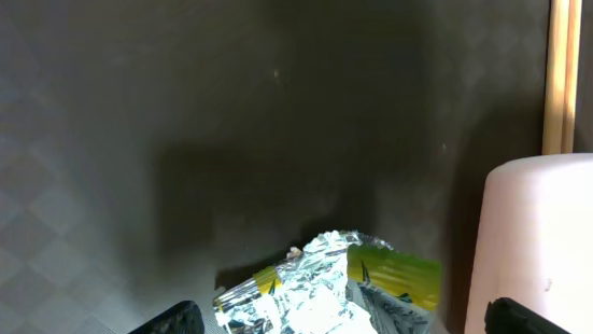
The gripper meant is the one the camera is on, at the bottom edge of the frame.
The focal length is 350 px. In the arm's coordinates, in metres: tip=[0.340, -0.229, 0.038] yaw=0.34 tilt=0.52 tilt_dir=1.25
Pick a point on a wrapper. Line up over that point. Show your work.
Wrapper: pixel (322, 302)
Where the gripper would land: (312, 282)
Offset right in the picture ≈ 0.004 m
Offset up in the picture ≈ -0.008 m
Picture right, in the arm's axes = (cos(yaw), sin(yaw)) = (cos(0.34), sin(0.34)) = (0.943, 0.333)
Picture up, in the arm's axes = (-sin(yaw), cos(yaw)) = (-0.333, 0.943)
Move = offset right × picture right + offset up × picture up = 0.004 × (0.943, 0.333) + (-0.008) × (-0.333, 0.943) = (0.006, -0.006) m
New position = tip + move = (0.340, -0.229) + (0.006, -0.006) = (0.346, -0.235) m
Length of the move = √(0.006² + (-0.006)²) = 0.008 m
Lined up already (within 0.02 m)? 0.008 < 0.02, so yes
